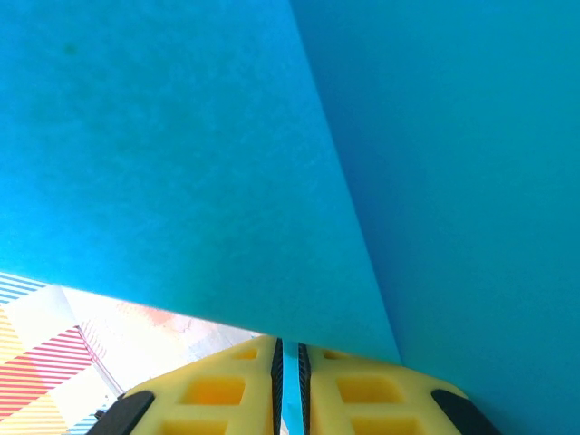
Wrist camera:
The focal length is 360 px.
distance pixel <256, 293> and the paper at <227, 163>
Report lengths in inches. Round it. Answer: 1
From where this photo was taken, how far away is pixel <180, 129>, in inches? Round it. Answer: 2
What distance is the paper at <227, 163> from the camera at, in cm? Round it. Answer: 5
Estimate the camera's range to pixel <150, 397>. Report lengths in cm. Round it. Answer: 6
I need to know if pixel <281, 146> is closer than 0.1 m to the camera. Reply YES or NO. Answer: YES
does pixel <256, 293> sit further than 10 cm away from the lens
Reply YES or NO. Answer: NO
